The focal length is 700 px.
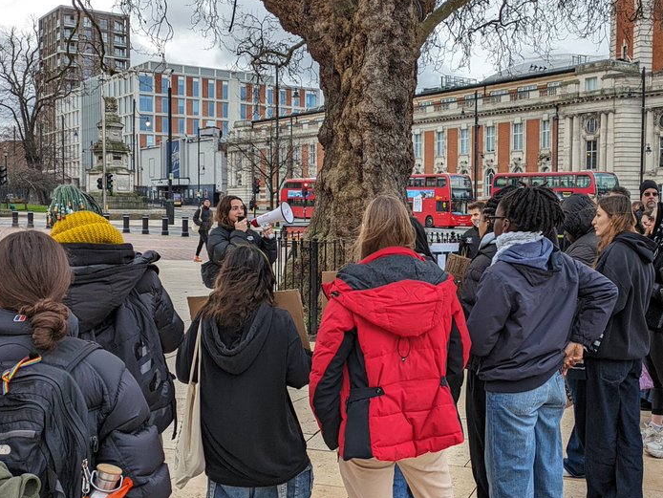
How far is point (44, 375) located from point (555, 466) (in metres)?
2.20

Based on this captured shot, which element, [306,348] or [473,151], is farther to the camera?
[473,151]

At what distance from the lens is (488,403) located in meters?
3.08

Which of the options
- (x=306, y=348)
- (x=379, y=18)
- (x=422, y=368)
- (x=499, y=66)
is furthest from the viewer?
(x=499, y=66)

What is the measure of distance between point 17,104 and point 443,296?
49664mm

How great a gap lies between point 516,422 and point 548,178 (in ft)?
139

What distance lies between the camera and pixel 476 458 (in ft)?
11.7

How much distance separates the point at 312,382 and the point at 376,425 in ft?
0.98

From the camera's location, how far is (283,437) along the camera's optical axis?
313cm

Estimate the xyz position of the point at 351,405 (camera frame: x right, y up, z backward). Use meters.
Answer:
(0.08, -0.57, -2.59)

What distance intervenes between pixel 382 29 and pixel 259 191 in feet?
139

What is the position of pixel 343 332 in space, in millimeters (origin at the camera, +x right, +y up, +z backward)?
(50, -298, -2564)

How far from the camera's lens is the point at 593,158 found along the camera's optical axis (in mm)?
62146

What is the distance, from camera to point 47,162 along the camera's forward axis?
6626cm

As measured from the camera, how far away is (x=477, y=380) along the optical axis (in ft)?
10.9

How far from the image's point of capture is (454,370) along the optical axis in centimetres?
288

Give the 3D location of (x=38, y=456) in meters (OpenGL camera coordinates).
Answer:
(-0.67, -0.48, -1.75)

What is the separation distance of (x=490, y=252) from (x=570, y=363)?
0.79m

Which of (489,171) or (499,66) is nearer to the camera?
(499,66)

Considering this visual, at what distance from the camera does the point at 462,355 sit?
2818 millimetres

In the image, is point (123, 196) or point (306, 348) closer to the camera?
point (306, 348)

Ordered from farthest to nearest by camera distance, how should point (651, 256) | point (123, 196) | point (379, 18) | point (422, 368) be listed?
point (123, 196), point (379, 18), point (651, 256), point (422, 368)

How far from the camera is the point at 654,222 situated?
5.27 meters
